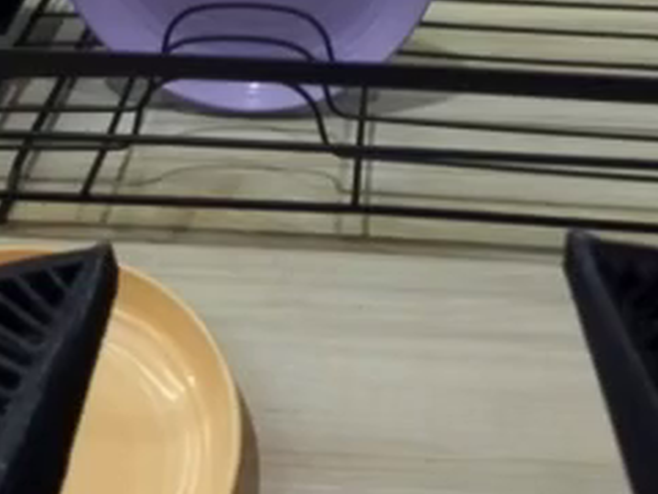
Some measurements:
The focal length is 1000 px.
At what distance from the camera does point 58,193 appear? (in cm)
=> 42.3 cm
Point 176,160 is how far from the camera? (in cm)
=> 44.6 cm
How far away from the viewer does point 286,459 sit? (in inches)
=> 13.3 in
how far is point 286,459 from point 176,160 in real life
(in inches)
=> 6.4 in
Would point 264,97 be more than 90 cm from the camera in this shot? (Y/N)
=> N
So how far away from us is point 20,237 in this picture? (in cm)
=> 41.1 cm
